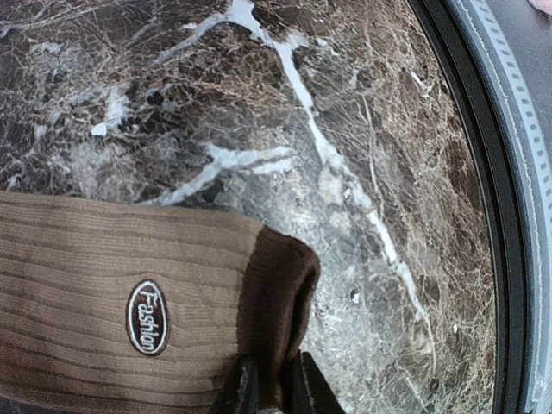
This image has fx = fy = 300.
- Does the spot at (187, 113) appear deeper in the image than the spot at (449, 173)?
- Nope.
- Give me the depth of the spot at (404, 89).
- 0.13 meters.
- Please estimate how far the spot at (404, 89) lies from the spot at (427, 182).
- 0.05 meters.
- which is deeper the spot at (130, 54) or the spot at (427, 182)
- The spot at (427, 182).
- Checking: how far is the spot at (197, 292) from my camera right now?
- 0.09 meters.
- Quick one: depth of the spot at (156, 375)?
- 0.08 meters.
